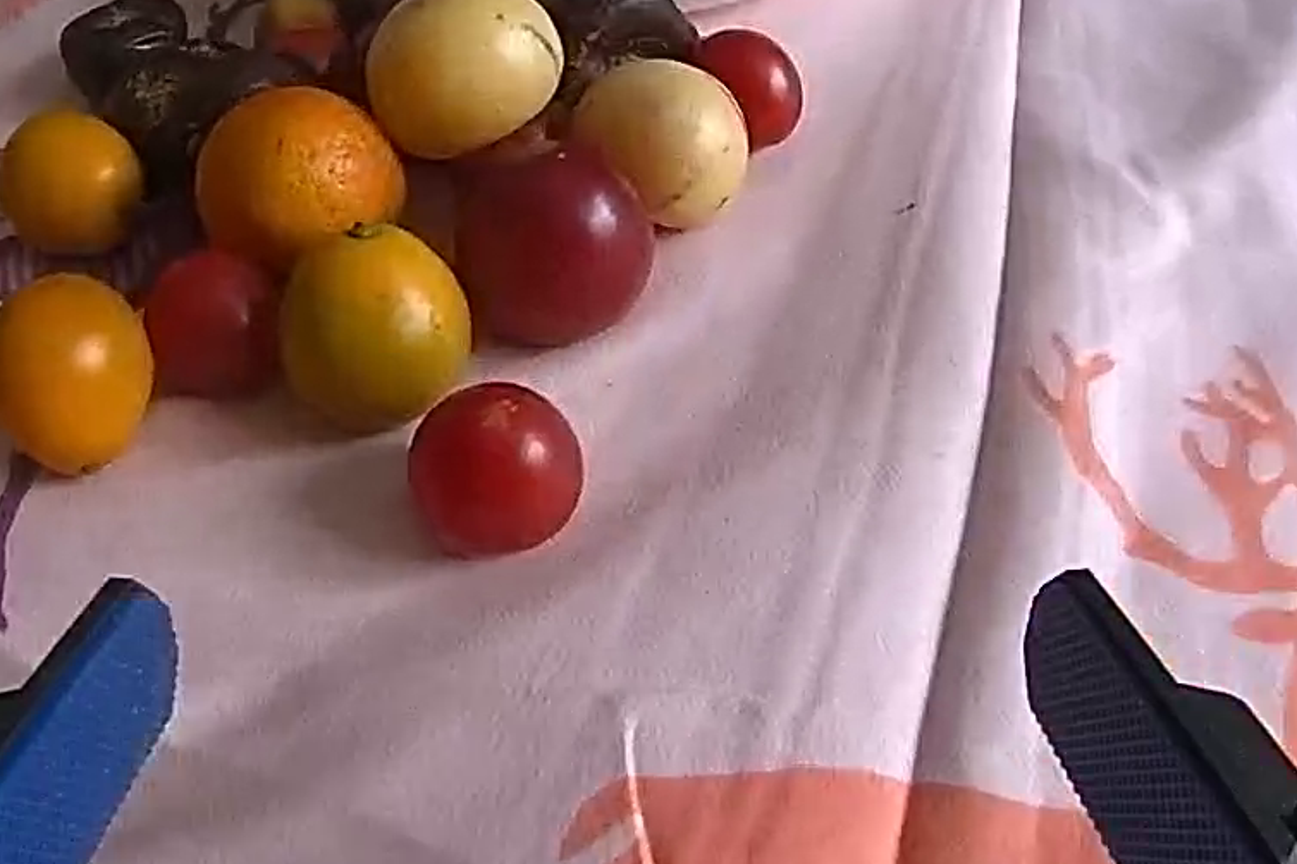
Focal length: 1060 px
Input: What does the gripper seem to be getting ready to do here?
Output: Pick up a piece of produce
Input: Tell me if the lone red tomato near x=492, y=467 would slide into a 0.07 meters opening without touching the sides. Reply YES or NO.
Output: YES
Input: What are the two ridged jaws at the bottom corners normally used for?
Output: Gripping and holding objects
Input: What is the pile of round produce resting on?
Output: It is resting on a pale cloth with coral-coloured printed shapes.
